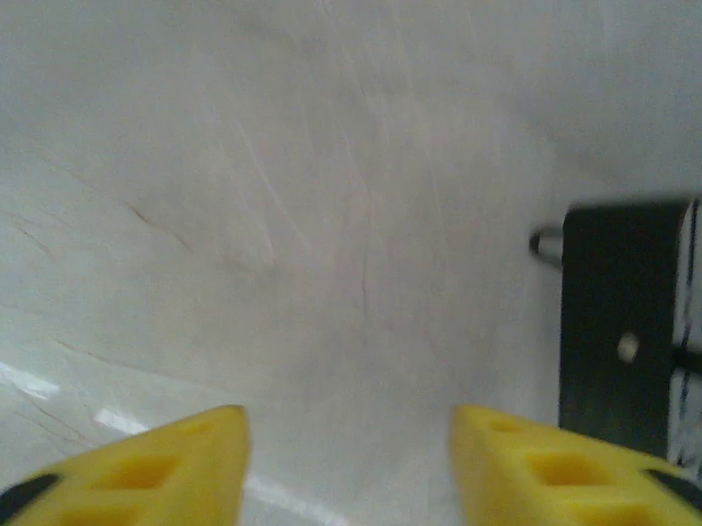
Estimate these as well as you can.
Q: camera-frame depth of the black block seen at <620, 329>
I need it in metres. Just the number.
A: 0.171
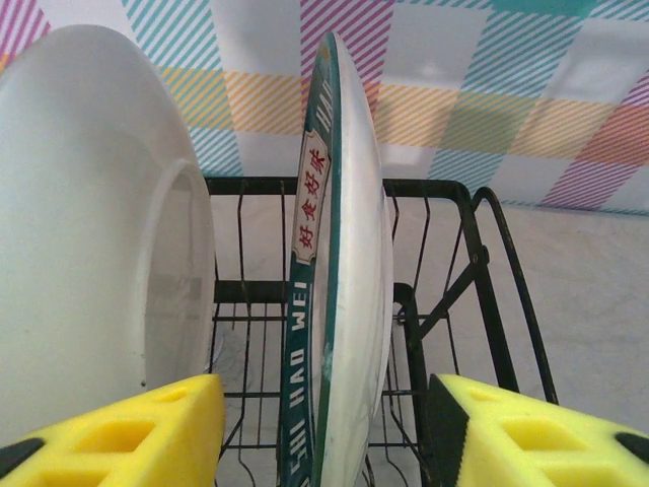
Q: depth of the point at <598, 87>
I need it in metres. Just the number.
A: 0.418
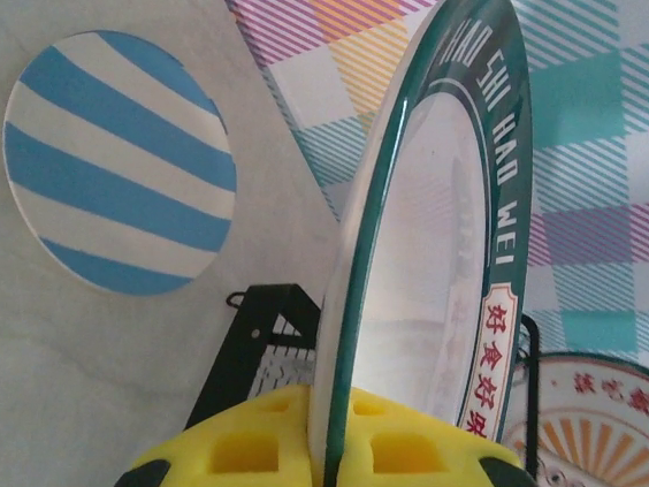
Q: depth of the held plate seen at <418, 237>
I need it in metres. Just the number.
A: 0.166
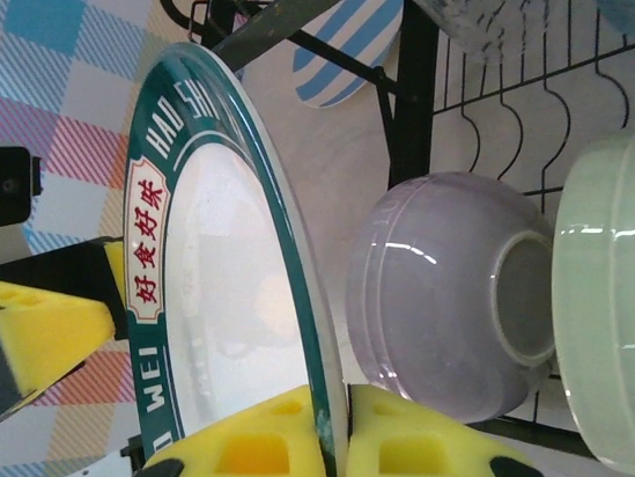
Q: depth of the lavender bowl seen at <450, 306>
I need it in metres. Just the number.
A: 0.222
